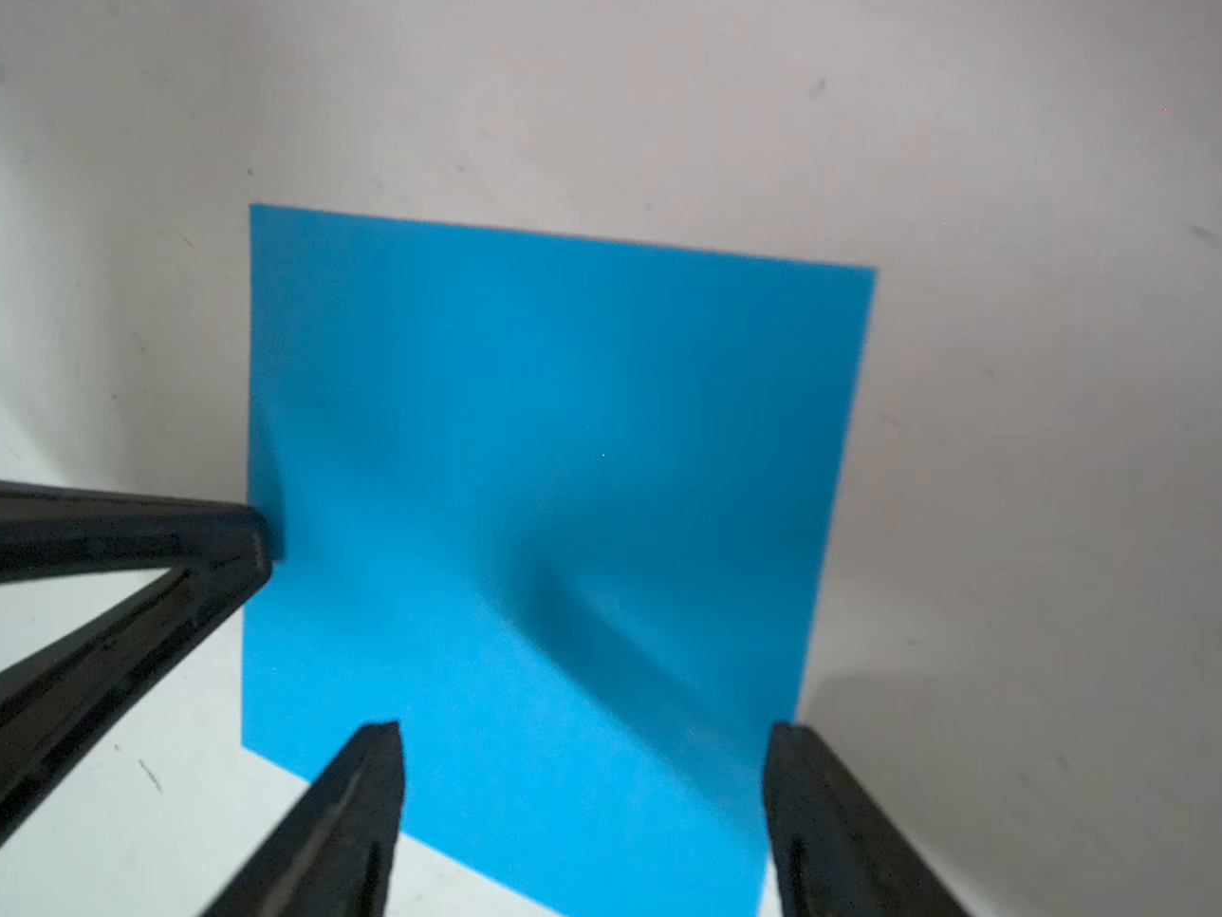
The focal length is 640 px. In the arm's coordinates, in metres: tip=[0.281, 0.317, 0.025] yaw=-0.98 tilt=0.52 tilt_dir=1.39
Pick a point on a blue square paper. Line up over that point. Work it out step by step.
Blue square paper: at (550, 421)
Going straight down, the gripper lands at: (617, 694)
Offset right in the image ≈ -0.012 m
Offset up in the image ≈ 0.044 m
Image right, in the arm's axes = (cos(yaw), sin(yaw)) = (cos(-0.98), sin(-0.98)) = (0.557, -0.830)
Image up, in the arm's axes = (-sin(yaw), cos(yaw)) = (0.830, 0.557)
Move = offset right × image right + offset up × image up = -0.012 × (0.557, -0.830) + 0.044 × (0.830, 0.557) = (0.030, 0.034) m
Target = tip + move = (0.281, 0.317) + (0.030, 0.034) = (0.311, 0.351) m
Length of the move = √(0.030² + 0.034²) = 0.045 m
Lined up before moving (within 0.02 m)? 0.045 ≥ 0.02, so no
